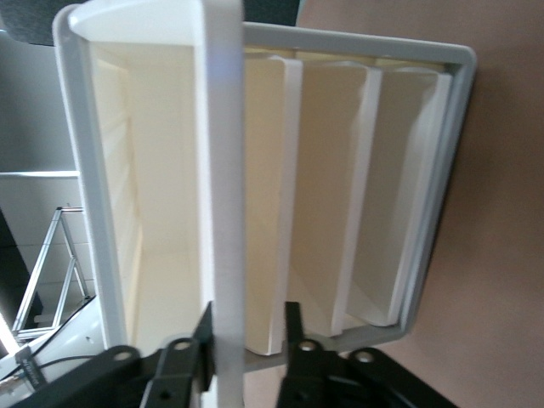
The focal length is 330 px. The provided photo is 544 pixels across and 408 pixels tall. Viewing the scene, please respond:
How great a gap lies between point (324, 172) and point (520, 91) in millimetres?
154

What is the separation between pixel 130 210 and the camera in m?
0.320

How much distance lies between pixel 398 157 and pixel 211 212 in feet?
0.827

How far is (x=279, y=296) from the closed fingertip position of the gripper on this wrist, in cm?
11.8

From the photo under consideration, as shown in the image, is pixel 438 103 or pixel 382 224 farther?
pixel 382 224

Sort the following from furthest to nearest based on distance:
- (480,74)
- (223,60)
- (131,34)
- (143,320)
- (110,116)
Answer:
(143,320) → (480,74) → (110,116) → (131,34) → (223,60)

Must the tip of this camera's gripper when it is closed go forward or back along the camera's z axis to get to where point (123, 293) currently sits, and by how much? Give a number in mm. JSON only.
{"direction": "forward", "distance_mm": 82}

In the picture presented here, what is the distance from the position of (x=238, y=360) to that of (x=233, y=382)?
11 millimetres

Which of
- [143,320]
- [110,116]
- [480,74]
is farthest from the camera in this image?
[143,320]

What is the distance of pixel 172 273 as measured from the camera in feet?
1.341

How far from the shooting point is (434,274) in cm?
31.6

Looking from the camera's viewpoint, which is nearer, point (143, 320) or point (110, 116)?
point (110, 116)

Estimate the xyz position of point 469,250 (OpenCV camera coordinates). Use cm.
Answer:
(16.5, 3.6, 27.7)

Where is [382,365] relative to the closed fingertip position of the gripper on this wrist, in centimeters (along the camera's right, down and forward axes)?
(4.5, -1.2, -5.9)

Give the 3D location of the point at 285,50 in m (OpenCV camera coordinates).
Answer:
(0.007, -0.104, 0.217)

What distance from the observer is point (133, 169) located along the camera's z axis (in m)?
0.371

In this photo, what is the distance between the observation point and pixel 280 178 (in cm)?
24.6

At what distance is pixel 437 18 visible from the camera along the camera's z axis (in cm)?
30.0

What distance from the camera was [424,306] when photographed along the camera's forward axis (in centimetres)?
33.0

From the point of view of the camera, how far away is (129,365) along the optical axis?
0.106 m

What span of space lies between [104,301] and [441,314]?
0.290 metres

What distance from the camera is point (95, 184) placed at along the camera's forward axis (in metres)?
0.204

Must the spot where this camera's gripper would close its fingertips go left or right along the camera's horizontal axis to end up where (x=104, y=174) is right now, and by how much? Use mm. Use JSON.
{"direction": "left", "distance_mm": 97}

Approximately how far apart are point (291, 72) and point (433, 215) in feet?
0.613

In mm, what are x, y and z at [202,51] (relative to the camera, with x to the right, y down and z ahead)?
(-20, -43, 91)

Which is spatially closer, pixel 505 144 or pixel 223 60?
pixel 223 60
